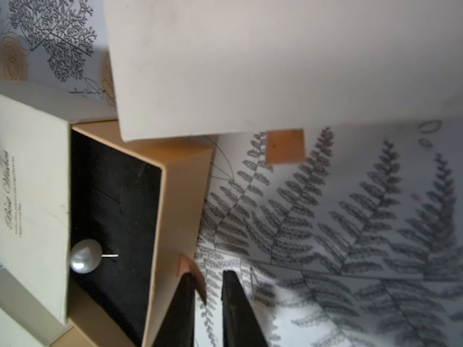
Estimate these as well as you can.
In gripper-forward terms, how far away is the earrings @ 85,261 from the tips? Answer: 0.016 meters.
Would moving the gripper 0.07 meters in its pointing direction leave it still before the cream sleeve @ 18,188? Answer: No.
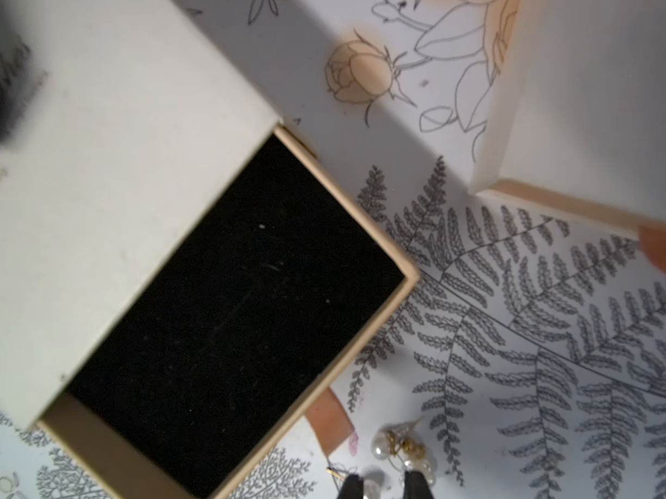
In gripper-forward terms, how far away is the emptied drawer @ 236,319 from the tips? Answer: 0.020 meters.
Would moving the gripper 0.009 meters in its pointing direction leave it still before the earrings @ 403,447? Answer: Yes.
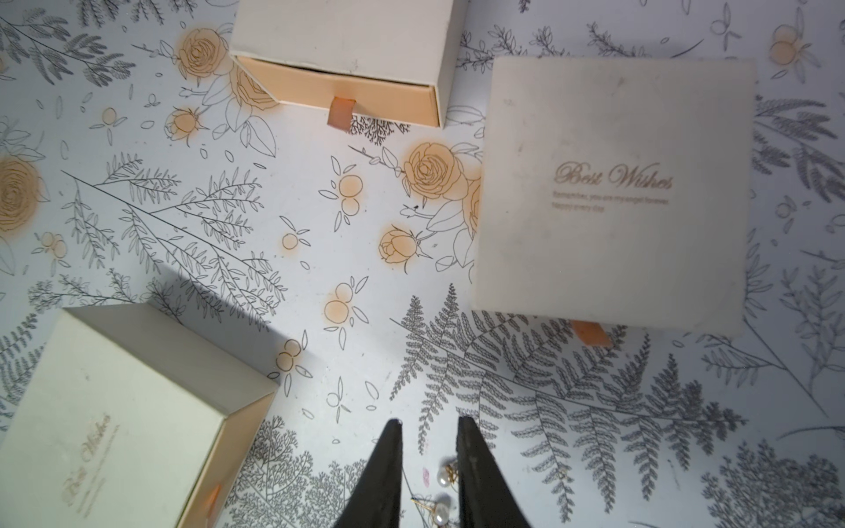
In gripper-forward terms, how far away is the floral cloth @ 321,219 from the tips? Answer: 0.085 meters.
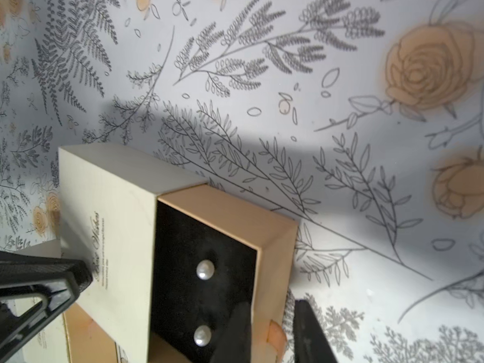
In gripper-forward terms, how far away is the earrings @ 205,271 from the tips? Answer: 0.030 meters.
